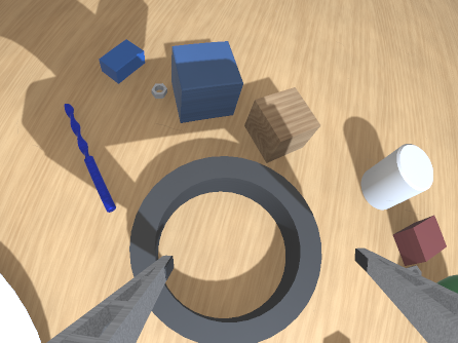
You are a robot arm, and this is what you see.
Along the gripper's pointing direction, how far is the fingertip plane from the cylinder in centimetres? Format: JSON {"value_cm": 3}
Please find the distance between the drill bit and the gripper's fingertips. (in centimetres) Format: JSON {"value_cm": 12}
left/right distance from the fingertips to the cube at pixel (204, 80)
(in centimetres) Format: JSON Positive means right. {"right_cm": -3}
Find the gripper displacement, left-right and up-down in the camera view, that aligns it with the cube at pixel (280, 123). (in centimetres) Format: JSON Count right and up as positive. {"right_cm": 1, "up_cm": 7}
